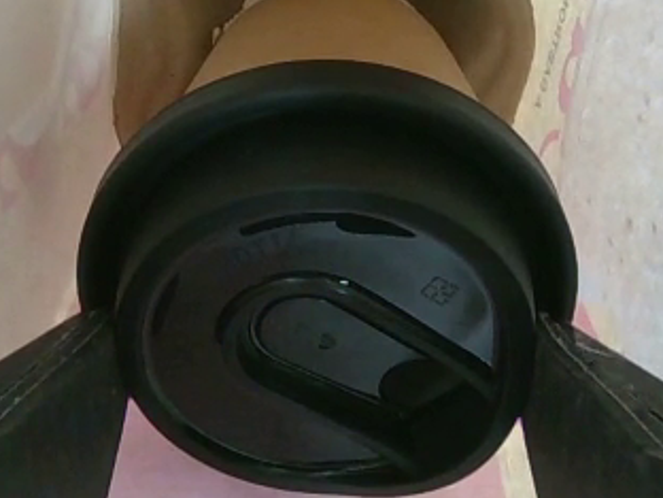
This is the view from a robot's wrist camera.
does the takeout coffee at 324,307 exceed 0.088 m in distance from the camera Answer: yes
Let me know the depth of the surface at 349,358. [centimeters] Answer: I'd estimate 14.0 cm.
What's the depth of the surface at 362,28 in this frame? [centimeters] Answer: That's 15.2 cm.
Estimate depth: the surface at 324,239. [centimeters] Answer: Maybe 12.5 cm.
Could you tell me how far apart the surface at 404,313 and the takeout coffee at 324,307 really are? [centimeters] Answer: Just about 1.3 cm.
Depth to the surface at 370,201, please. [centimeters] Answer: 11.8 cm, roughly.
